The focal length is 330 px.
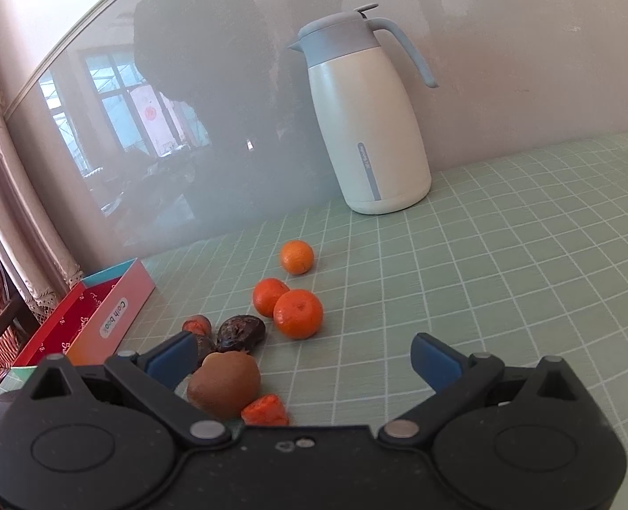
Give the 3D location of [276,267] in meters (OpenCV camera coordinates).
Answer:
(-0.048, 0.015, 0.417)

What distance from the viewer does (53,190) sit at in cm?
65.8

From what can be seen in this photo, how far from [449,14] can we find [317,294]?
1.497ft

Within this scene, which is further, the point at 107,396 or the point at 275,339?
the point at 275,339

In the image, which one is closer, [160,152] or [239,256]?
[239,256]

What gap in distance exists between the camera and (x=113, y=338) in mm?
376

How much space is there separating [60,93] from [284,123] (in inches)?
21.74

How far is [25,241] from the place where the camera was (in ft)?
2.028

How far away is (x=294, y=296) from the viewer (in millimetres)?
279

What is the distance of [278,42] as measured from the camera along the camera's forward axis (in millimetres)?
441

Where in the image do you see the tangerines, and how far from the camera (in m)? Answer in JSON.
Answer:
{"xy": [298, 313], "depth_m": 0.271}

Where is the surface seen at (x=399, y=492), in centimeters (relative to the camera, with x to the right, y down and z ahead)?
(1.4, 3.7, 4.1)

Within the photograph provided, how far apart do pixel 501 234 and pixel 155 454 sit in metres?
0.346

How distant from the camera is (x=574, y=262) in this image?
0.228 m

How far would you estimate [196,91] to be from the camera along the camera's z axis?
19.63 inches

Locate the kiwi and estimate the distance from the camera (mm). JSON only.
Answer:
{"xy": [225, 384], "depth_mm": 222}

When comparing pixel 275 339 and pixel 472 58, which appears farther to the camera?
pixel 472 58

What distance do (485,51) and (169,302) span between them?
0.615 m

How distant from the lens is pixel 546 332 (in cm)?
19.2
